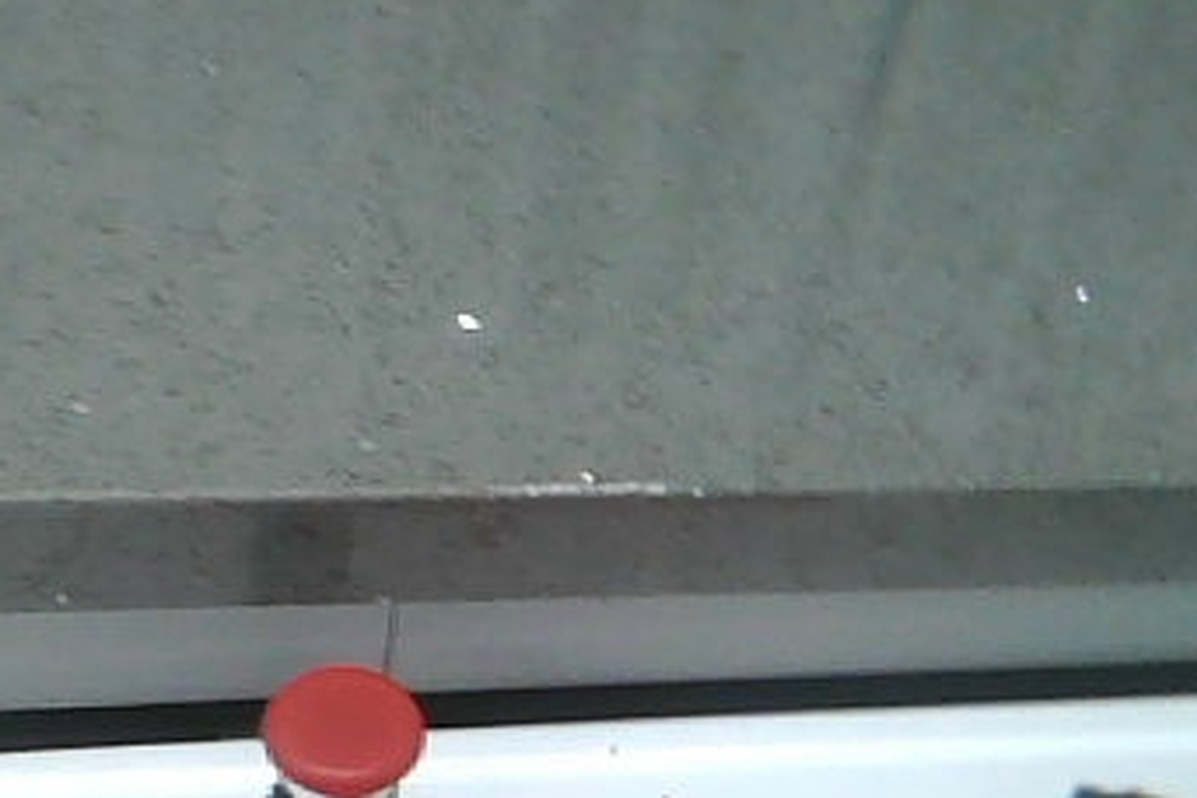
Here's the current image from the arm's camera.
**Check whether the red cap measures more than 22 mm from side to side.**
yep

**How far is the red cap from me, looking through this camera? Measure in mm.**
Estimated at 402 mm.

